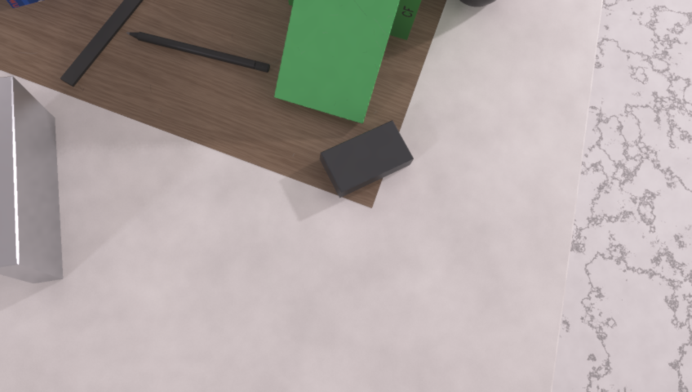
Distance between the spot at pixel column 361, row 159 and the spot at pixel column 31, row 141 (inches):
10.1
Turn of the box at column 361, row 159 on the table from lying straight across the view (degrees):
27
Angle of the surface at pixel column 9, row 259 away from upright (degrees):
90
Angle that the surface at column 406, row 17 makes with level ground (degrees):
90
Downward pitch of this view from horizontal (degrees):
74
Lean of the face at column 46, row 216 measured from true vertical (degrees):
0
